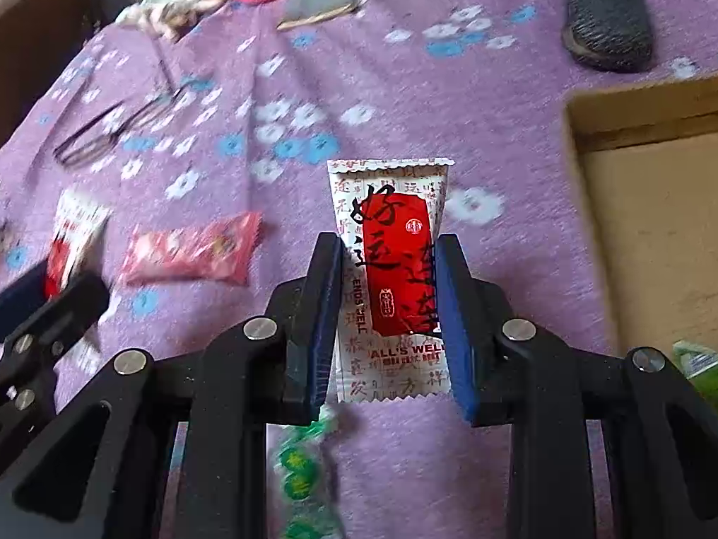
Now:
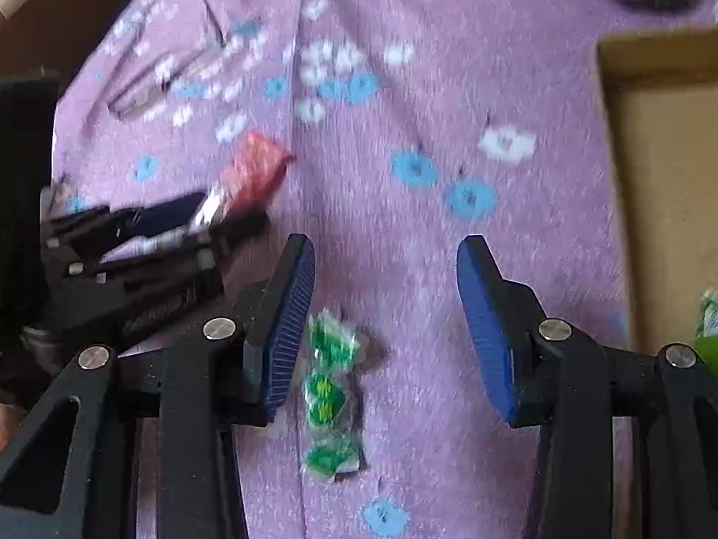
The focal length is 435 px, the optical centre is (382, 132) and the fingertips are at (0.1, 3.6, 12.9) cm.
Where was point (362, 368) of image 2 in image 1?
[334, 439]
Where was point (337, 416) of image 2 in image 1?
[313, 489]
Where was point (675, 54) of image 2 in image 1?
[641, 108]
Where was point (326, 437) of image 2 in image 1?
[302, 511]
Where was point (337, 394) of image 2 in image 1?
[311, 466]
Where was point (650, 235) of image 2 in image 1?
[627, 287]
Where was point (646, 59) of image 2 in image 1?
[613, 115]
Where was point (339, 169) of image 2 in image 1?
[298, 231]
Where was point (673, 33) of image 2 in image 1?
[638, 87]
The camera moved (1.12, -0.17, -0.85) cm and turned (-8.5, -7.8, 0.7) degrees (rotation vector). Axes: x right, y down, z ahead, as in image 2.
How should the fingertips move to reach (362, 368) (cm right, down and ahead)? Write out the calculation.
Match in image 1: (334, 439)
Lens distortion: too large to triangulate
Depth by eye ≈ 16.4 cm
Right of the camera ≈ -0.9 cm
Down from the camera ≈ 9.9 cm
From the fingertips = (right, down, depth) - fingertips = (-0.9, 9.9, 16.4) - (0.1, 3.6, 12.9) = (-1.0, 6.3, 3.5) cm
Between the fingers? no
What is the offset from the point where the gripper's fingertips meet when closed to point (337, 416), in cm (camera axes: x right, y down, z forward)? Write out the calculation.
Match in image 1: (313, 489)
Lens distortion: too large to triangulate
Depth by eye ≈ 14.2 cm
Right of the camera ≈ -1.8 cm
Down from the camera ≈ 11.0 cm
From the fingertips = (right, down, depth) - fingertips = (-1.8, 11.0, 14.2) - (0.1, 3.6, 12.9) = (-1.9, 7.4, 1.3) cm
Between the fingers? no
